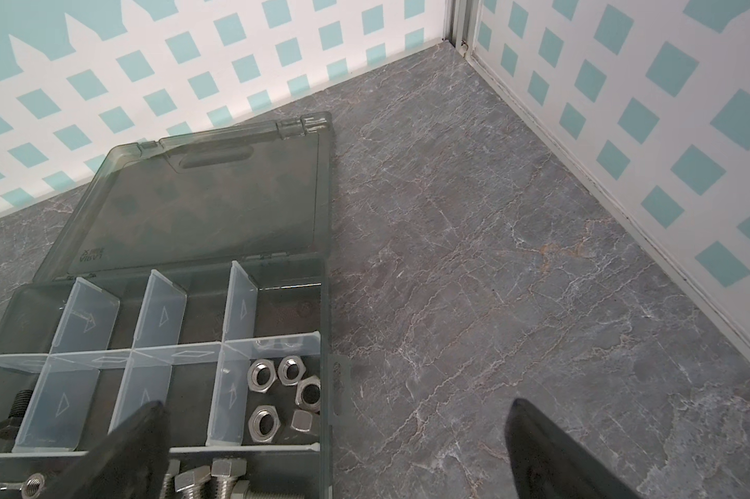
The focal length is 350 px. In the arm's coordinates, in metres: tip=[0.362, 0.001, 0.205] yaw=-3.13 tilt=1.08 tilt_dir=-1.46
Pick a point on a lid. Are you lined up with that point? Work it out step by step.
Lid: at (216, 195)
Where the gripper would land if it went straight down: (385, 461)
Gap right in the picture ≈ -0.173 m
Gap up in the picture ≈ 0.247 m
Picture right, in the arm's axes = (cos(yaw), sin(yaw)) = (cos(-3.13), sin(-3.13)) = (-1.000, -0.012)
Picture up, in the arm's axes = (-sin(yaw), cos(yaw)) = (0.012, -1.000)
Move = gap right * picture right + gap up * picture up = -0.173 * (-1.000, -0.012) + 0.247 * (0.012, -1.000) = (0.176, -0.245) m
New position = tip + move = (0.362, 0.001) + (0.176, -0.245) = (0.538, -0.244) m
Distance to move = sqrt(0.176^2 + (-0.245)^2) = 0.302 m
Lined up (within 0.02 m)? 0.302 >= 0.02, so no
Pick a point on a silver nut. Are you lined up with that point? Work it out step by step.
Silver nut: at (309, 388)
Where the gripper would land if it went straight down: (385, 461)
Gap right in the picture ≈ -0.054 m
Gap up in the picture ≈ 0.048 m
Picture right, in the arm's axes = (cos(yaw), sin(yaw)) = (cos(-3.13), sin(-3.13)) = (-1.000, -0.012)
Picture up, in the arm's axes = (-sin(yaw), cos(yaw)) = (0.012, -1.000)
Move = gap right * picture right + gap up * picture up = -0.054 * (-1.000, -0.012) + 0.048 * (0.012, -1.000) = (0.055, -0.047) m
New position = tip + move = (0.362, 0.001) + (0.055, -0.047) = (0.417, -0.046) m
Distance to move = sqrt(0.055^2 + (-0.047)^2) = 0.072 m
Lined up (within 0.02 m)? 0.072 >= 0.02, so no
